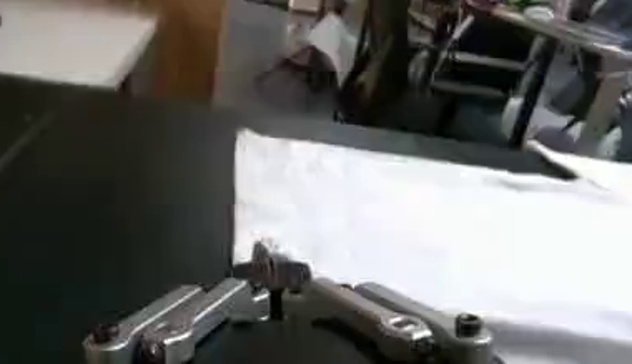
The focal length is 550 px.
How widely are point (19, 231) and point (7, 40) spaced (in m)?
0.522

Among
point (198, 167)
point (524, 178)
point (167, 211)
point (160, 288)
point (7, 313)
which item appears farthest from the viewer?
point (524, 178)

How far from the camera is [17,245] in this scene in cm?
33.9

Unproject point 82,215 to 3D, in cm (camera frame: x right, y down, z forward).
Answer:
(-17.0, 2.5, 38.4)

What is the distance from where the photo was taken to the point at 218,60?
1077 mm

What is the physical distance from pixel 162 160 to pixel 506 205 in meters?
0.314

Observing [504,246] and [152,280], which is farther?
[504,246]

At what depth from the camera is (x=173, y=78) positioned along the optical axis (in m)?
1.165

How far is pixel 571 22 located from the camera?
2.020 meters

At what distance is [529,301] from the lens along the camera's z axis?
390 millimetres

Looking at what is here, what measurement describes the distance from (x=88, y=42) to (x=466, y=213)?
623 mm

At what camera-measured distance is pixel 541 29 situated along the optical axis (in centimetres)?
191.8

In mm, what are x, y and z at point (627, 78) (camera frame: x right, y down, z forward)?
(966, -327, 1826)

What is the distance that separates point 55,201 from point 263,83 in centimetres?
331.7

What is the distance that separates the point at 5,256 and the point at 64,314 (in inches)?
2.65

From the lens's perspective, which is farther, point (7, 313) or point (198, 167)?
point (198, 167)

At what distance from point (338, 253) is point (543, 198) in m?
0.247

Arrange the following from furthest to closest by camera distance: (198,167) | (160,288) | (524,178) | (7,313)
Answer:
(524,178)
(198,167)
(160,288)
(7,313)

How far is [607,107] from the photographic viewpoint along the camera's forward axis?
1.885 meters

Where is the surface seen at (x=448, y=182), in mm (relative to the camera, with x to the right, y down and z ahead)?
(124, -1, 546)

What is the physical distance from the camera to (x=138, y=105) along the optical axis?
0.588 meters

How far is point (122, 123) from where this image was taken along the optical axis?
0.539 metres
